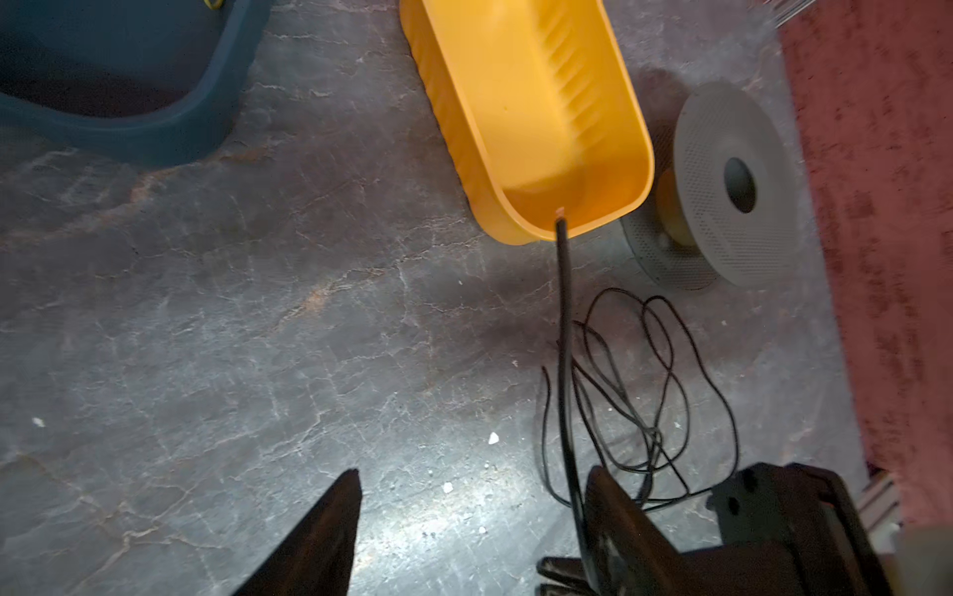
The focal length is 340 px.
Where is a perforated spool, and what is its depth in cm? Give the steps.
Pixel: (722, 129)
Opposite edges: (715, 82), (757, 284)
Span in pixels = √((757 - 715)² + (284 - 82)²) = 206 px
Physical span ≈ 19.2 cm
Depth = focal length · physical span / span in pixels = 340 · 19.2 / 206 = 31.7 cm
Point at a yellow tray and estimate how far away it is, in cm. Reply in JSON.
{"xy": [521, 67], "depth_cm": 32.1}
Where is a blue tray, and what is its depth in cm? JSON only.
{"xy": [124, 77], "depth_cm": 19.9}
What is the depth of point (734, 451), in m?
0.39
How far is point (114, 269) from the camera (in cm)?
19.2
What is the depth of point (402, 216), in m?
0.26
